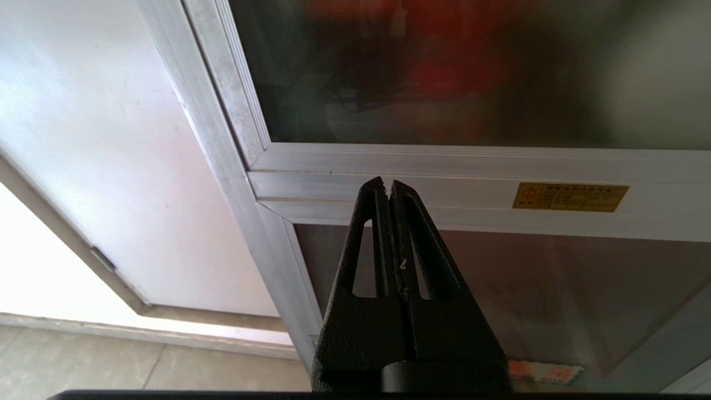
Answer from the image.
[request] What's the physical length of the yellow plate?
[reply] 8.8 cm.
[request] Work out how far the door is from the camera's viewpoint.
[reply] 26.0 cm.
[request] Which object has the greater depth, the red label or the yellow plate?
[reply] The red label.
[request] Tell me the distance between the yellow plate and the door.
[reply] 16.0 cm.
